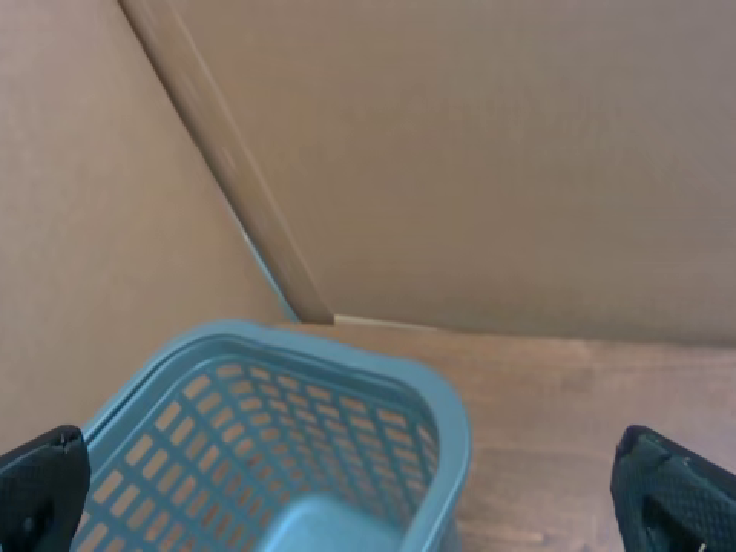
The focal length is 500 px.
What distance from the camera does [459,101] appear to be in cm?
51.9

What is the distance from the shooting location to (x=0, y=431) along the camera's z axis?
0.495 m

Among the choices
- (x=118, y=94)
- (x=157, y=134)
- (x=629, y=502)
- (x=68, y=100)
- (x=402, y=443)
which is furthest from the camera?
(x=157, y=134)

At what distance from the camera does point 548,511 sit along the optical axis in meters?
0.508

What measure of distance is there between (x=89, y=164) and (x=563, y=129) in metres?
0.542

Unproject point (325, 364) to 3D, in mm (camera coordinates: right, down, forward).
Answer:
(-33, 67, 379)

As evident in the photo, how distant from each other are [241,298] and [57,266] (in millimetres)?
339

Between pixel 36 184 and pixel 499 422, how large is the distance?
1.958 ft

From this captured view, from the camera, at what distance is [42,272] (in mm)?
539

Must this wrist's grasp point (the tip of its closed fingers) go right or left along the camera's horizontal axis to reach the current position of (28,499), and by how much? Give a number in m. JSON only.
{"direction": "left", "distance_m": 0.047}

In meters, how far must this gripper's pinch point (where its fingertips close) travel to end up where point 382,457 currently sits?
0.341

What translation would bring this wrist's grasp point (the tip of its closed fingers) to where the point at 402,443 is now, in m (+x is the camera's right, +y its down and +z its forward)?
(0.032, 0.094, 0.286)

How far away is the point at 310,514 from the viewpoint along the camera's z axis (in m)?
0.552

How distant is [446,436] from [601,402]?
36.5 cm

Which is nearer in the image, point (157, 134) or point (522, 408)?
point (522, 408)

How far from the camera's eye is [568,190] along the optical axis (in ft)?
1.764

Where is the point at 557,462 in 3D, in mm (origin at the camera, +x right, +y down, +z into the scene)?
(202, 200, 543)

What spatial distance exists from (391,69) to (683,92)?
10.49 inches

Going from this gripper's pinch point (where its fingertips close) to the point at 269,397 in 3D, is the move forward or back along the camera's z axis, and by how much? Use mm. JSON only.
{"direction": "forward", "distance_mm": 375}

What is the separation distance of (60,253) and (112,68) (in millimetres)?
253

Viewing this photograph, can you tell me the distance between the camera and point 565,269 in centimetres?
61.0

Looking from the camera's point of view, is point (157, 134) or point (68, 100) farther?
point (157, 134)

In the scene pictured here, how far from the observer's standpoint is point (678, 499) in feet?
0.243

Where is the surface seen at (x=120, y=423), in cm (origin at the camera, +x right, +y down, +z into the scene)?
(-21.1, 12.6, 41.0)

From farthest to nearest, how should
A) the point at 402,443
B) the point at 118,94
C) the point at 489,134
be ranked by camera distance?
the point at 118,94, the point at 489,134, the point at 402,443

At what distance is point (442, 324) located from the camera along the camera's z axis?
2.536 feet

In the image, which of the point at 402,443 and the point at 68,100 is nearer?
the point at 402,443
